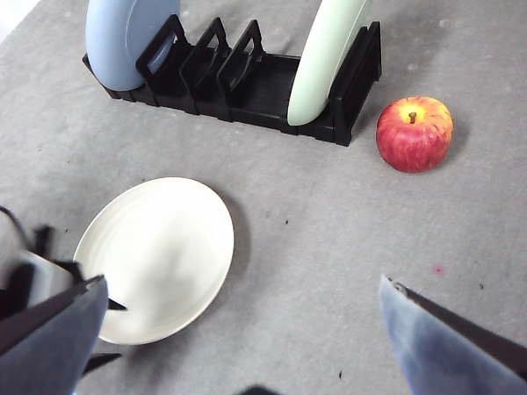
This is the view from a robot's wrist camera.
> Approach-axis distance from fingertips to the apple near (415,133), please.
approximately 0.260 m
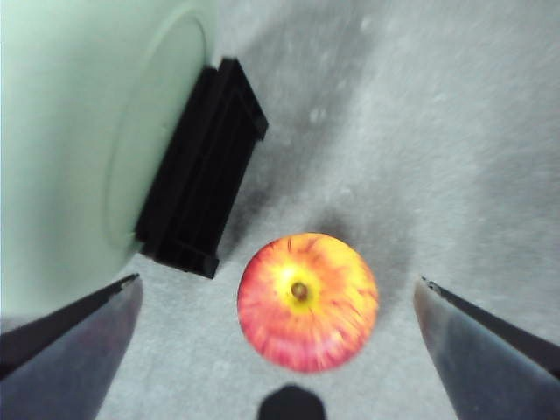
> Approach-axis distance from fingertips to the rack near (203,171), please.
approximately 0.096 m
